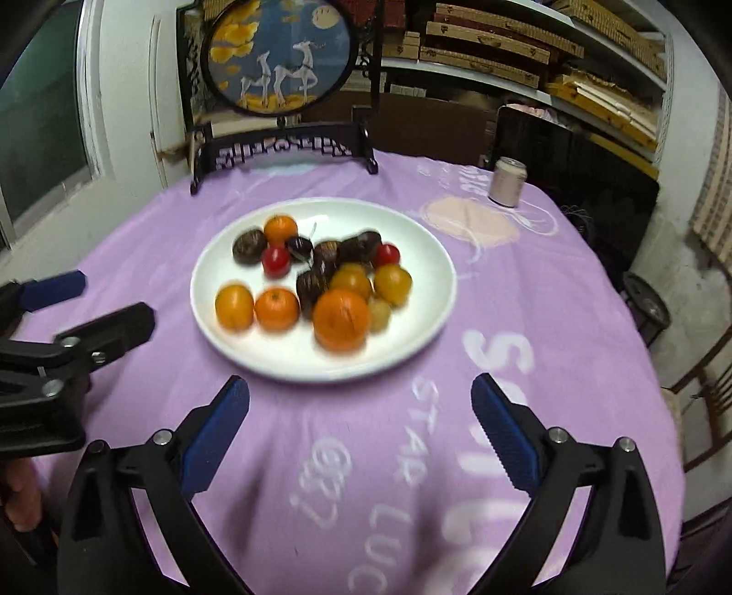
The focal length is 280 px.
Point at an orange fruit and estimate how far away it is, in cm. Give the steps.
Location: (341, 316)
Endpoints: (341, 289), (341, 352)
Size in pixels = 352 - 289 = 63 px
Actual size ~ 4.7 cm
Distance from the camera = focal length * actual size / size in pixels = 280 * 4.7 / 63 = 20.9 cm
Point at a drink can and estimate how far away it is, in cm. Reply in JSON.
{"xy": [509, 174], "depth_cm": 43.6}
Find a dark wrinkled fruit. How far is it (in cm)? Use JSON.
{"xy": [250, 244], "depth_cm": 27.6}
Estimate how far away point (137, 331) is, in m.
0.09
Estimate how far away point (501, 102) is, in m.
0.93
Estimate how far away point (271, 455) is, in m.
0.16
